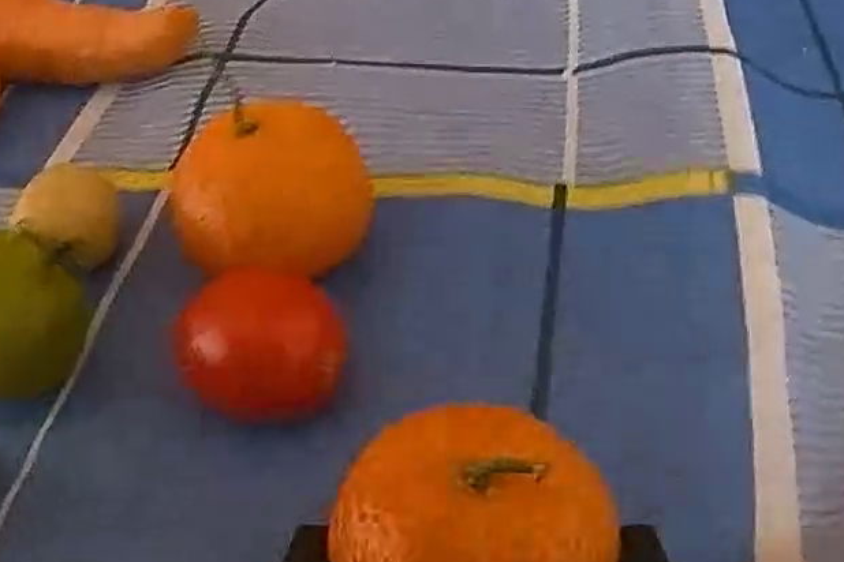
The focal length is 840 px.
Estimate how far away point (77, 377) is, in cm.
15.5
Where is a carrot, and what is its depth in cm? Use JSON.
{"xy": [64, 37], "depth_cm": 21.0}
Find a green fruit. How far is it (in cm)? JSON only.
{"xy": [7, 311], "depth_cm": 13.8}
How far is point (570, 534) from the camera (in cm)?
10.1
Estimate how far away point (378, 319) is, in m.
0.163
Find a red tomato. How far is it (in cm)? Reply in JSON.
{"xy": [261, 345], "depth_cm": 13.6}
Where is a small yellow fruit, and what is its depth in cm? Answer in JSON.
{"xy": [68, 216], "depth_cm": 16.2}
